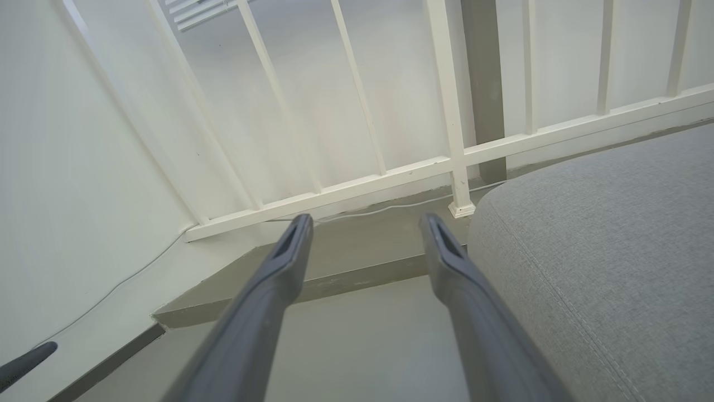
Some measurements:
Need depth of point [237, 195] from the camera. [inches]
I'd estimate 36.0 in.

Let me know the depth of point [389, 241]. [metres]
Roughly 0.773 m.

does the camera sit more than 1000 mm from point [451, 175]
No

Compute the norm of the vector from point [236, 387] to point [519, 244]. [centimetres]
Approximately 33.8 cm.

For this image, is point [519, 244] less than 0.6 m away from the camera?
Yes

